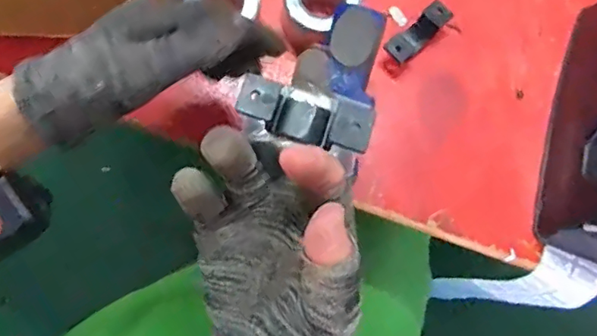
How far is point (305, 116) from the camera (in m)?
0.245
